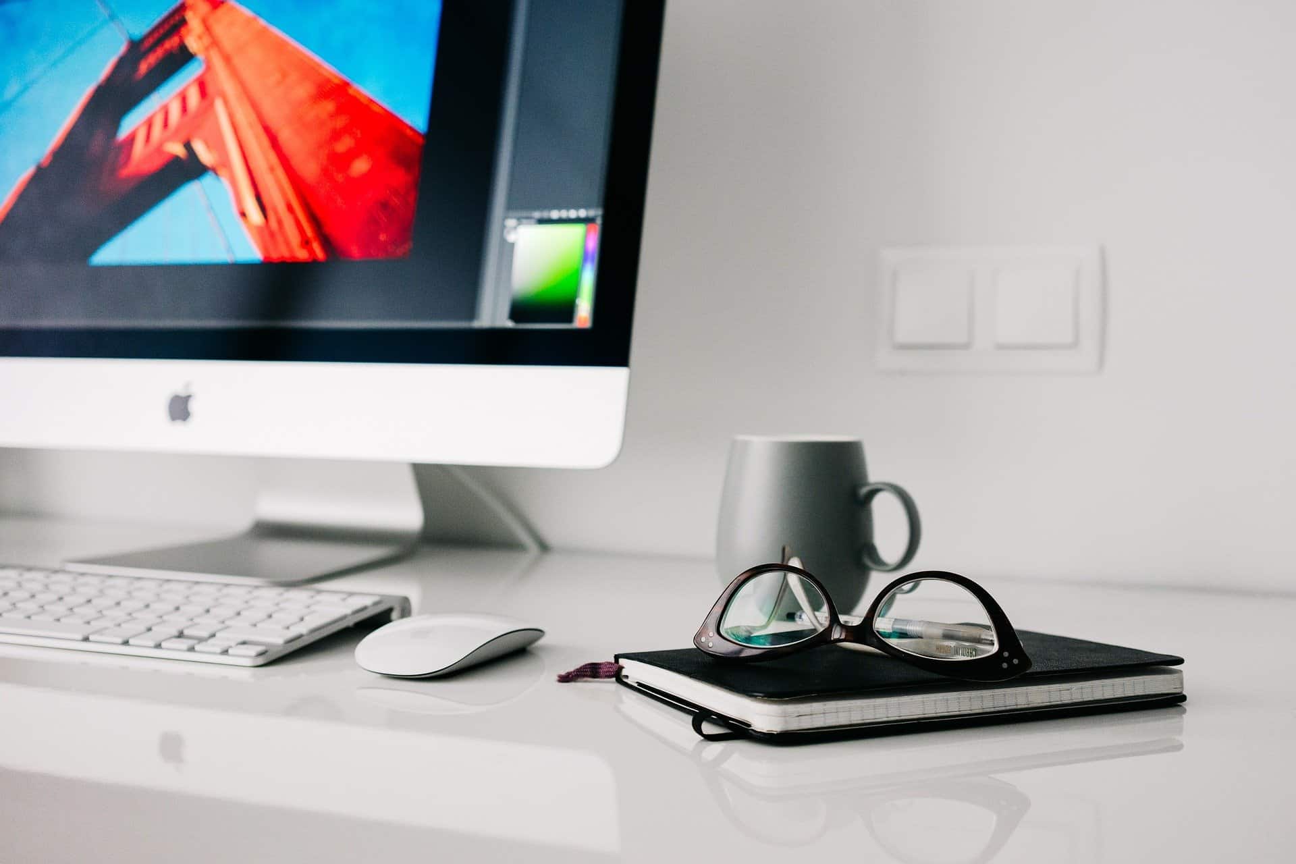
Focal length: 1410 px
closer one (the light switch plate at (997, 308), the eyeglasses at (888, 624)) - The eyeglasses
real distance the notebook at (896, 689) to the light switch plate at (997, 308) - 46.7 cm
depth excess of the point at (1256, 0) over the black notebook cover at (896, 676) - 35.9 cm
